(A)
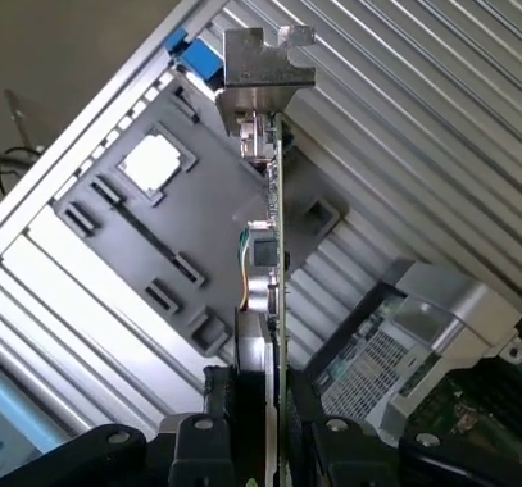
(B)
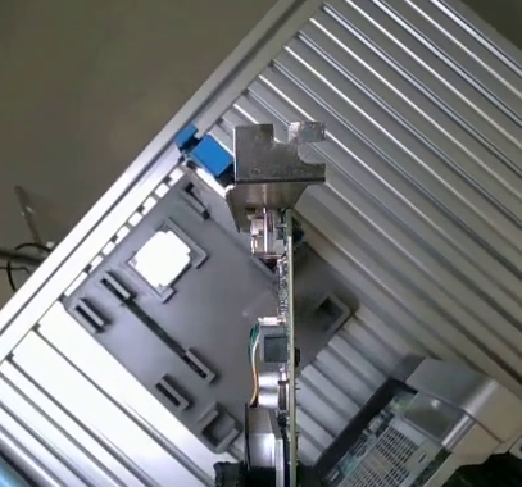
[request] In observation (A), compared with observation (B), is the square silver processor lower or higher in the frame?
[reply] higher
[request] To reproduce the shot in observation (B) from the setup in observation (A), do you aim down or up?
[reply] up
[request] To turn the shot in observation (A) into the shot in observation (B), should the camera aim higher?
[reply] yes
